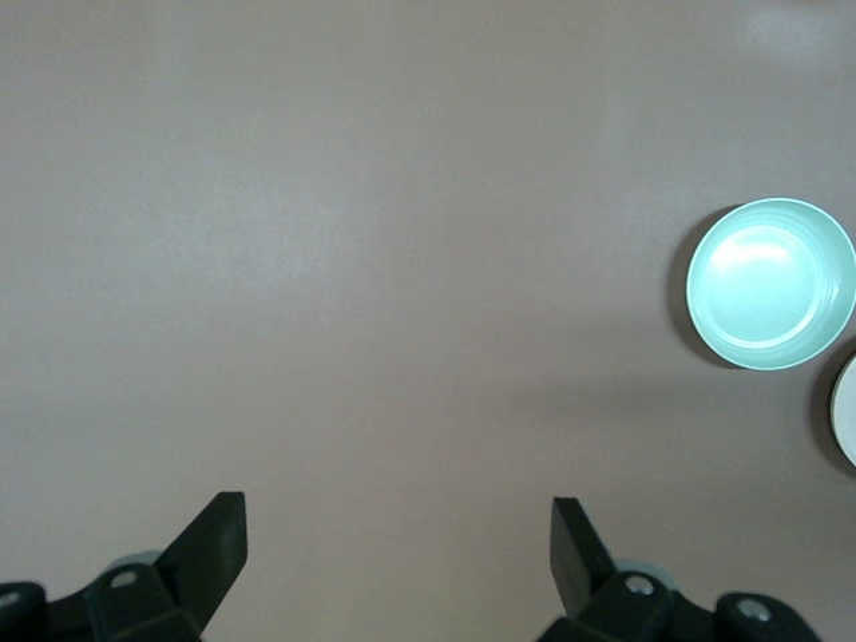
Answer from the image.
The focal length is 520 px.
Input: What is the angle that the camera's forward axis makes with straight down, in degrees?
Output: 5°.
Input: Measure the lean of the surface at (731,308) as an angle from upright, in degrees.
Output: 88°.
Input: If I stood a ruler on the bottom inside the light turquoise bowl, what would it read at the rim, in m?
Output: 0.017 m.
